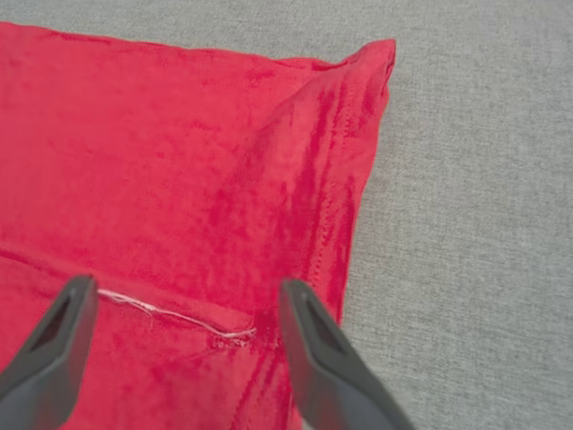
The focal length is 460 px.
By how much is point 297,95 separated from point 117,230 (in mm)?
102

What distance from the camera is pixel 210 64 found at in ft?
0.828

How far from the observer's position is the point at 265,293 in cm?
17.6

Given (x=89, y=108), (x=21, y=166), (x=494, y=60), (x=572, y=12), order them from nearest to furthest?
(x=21, y=166) → (x=89, y=108) → (x=494, y=60) → (x=572, y=12)

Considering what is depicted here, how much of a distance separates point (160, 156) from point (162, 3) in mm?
141

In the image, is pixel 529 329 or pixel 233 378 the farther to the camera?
pixel 529 329

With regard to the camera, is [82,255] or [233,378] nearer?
[233,378]

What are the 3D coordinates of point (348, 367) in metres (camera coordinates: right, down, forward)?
(0.010, 0.027, 0.083)

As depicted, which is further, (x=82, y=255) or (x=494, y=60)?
(x=494, y=60)

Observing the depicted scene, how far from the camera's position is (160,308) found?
0.169 meters

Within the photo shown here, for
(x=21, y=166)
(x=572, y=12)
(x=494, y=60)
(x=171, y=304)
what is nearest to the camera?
(x=171, y=304)

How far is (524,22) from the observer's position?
0.302 m

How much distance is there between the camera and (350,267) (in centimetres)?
19.4

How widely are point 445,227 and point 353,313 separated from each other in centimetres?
5.6

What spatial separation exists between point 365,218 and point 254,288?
0.195ft

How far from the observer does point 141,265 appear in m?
0.182

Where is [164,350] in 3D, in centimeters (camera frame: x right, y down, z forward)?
(-4.4, 5.0, 16.1)

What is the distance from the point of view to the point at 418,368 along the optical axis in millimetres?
174

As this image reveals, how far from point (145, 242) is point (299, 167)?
0.235ft

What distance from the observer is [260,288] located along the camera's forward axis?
0.177 metres

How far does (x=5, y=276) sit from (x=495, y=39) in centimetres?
28.3

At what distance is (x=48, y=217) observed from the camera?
0.631 feet

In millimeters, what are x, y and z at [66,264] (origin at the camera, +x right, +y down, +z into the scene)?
(-91, 20, 178)
